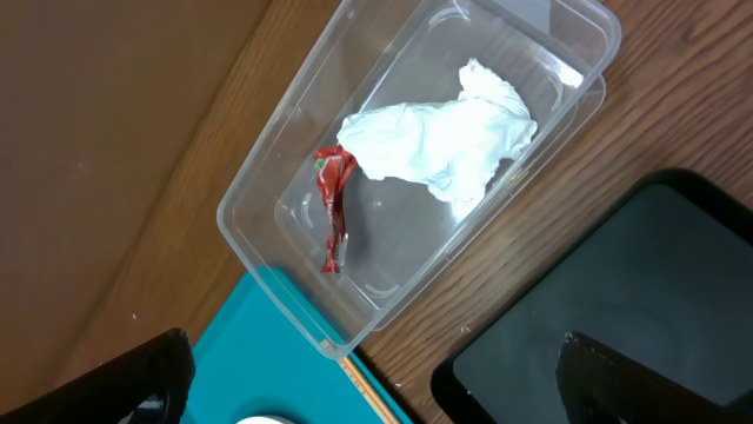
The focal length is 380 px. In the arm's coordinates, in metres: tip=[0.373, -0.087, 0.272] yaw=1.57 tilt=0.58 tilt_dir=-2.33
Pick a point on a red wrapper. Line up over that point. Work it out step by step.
Red wrapper: at (335, 164)
Spot straight below the gripper: (506, 237)
Offset right in the image: about -0.167 m
Offset up in the image: about 0.070 m
Image right, in the arm's axes = (cos(yaw), sin(yaw)) = (cos(1.57), sin(1.57)) = (0.001, 1.000)
Image up, in the arm's axes = (-sin(yaw), cos(yaw)) = (-1.000, 0.001)
Move = offset right * image right + offset up * image up = -0.167 * (0.001, 1.000) + 0.070 * (-1.000, 0.001) = (-0.070, -0.167) m
Target = tip + move = (0.373, -0.087) + (-0.070, -0.167) = (0.303, -0.254) m
Distance to move = sqrt((-0.070)^2 + (-0.167)^2) = 0.181 m
Lined up before the move (within 0.02 m)? 0.181 >= 0.02, so no
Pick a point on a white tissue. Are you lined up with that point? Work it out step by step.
White tissue: at (438, 145)
Spot straight below the gripper: (506, 237)
Offset right in the image: about -0.054 m
Offset up in the image: about 0.082 m
Image right, in the arm's axes = (cos(yaw), sin(yaw)) = (cos(1.57), sin(1.57)) = (0.001, 1.000)
Image up, in the arm's axes = (-sin(yaw), cos(yaw)) = (-1.000, 0.001)
Move = offset right * image right + offset up * image up = -0.054 * (0.001, 1.000) + 0.082 * (-1.000, 0.001) = (-0.082, -0.054) m
Target = tip + move = (0.373, -0.087) + (-0.082, -0.054) = (0.291, -0.141) m
Distance to move = sqrt((-0.082)^2 + (-0.054)^2) = 0.098 m
Lined up (within 0.02 m)? 0.098 >= 0.02, so no
